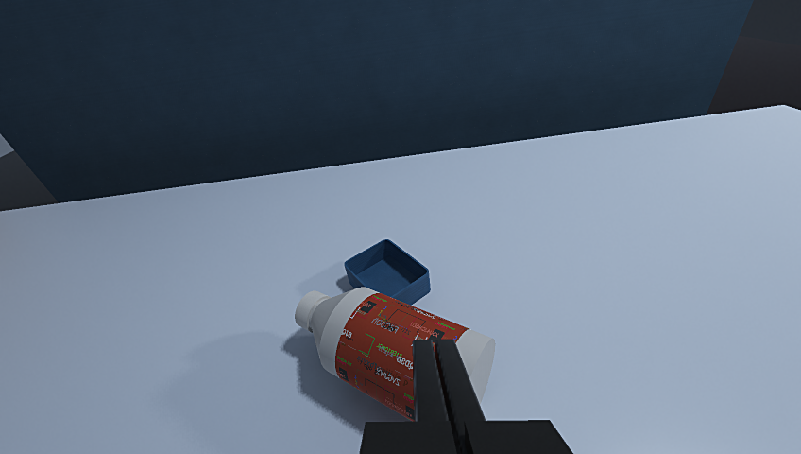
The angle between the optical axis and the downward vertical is 54 degrees.
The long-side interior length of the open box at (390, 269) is 2.6 inches.
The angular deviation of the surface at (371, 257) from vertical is 0 degrees.
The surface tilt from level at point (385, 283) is 0 degrees.
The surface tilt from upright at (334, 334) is 51 degrees.
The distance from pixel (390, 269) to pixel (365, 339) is 5.4 inches.
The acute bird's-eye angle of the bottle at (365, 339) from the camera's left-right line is 32 degrees.
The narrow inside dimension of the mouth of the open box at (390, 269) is 2.0 inches.
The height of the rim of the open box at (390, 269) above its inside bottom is 0.9 inches.
